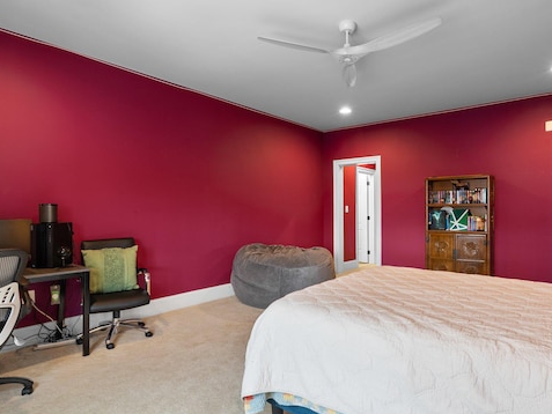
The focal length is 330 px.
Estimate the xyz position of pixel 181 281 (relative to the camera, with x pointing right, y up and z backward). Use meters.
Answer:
(-1.18, -0.94, -4.30)

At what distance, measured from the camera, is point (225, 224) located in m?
4.83

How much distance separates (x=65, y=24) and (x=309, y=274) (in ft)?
11.1

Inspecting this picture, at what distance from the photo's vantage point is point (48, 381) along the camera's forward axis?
8.46 ft

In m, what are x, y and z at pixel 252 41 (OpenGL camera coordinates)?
(-0.20, 1.51, -3.00)

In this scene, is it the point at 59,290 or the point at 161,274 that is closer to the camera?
the point at 59,290

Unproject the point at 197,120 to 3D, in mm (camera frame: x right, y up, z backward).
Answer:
(-1029, 1150, -4464)

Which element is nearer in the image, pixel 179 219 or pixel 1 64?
pixel 1 64

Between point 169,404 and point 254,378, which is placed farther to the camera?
point 169,404

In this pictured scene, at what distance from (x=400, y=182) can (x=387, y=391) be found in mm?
4452

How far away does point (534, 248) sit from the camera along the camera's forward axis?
13.8 ft

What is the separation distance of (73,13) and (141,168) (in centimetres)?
166

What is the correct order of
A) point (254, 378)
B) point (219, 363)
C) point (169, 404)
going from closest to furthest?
point (254, 378)
point (169, 404)
point (219, 363)

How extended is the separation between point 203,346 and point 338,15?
3069 mm

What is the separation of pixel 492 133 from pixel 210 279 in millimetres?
4517

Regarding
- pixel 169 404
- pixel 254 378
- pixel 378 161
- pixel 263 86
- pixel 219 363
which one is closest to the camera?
pixel 254 378

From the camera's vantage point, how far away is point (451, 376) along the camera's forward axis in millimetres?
1301

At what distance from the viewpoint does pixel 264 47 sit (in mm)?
3110

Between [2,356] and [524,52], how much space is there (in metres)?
5.47

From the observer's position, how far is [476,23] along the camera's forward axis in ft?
8.36

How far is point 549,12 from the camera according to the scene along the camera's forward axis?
235 centimetres

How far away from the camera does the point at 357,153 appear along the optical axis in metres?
5.96

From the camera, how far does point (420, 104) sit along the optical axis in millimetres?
4644
